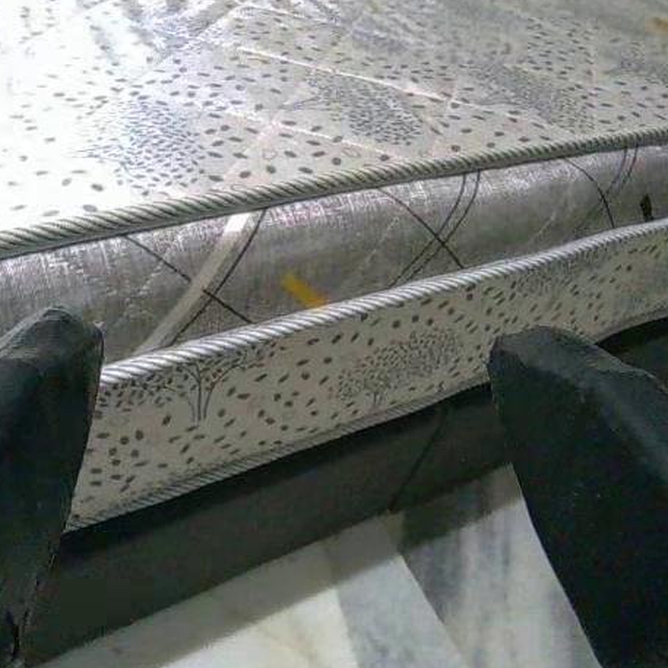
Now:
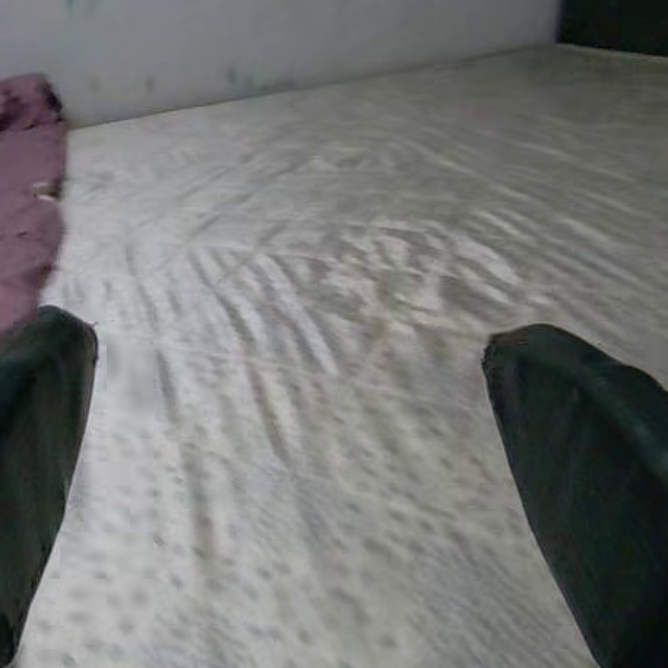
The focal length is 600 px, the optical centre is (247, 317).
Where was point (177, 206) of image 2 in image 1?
out of view
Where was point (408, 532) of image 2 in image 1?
[95, 91]
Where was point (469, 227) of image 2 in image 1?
out of view
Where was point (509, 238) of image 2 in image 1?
out of view
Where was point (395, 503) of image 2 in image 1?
[91, 77]
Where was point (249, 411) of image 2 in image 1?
out of view
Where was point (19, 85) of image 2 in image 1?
out of view
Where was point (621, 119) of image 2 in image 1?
out of view
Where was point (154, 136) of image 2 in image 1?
out of view
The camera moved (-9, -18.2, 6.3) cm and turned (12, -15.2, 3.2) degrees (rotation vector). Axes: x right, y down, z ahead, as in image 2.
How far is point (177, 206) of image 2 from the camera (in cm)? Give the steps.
Match in image 1: out of view, so can't triangulate
Depth ~ 83.6 cm
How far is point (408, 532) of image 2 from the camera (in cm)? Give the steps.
Match in image 1: (95, 91)
Lens distortion: small
Without the rotation = (95, 91) rotated by (-12, 15.2, -3.2) degrees = (253, 235)
Parallax in y = 235 - 532 = -297 px
Pixels from centre = 235 - 317 = -82 px
Depth = (focal length * move down - pixels from centre * move ahead) / parallax = (600 * (-18.2) - (-82) * 6.3) / (-297) = (-10920 - (-516.6)) / (-297) = -10403.4 / (-297) = 35.0 cm
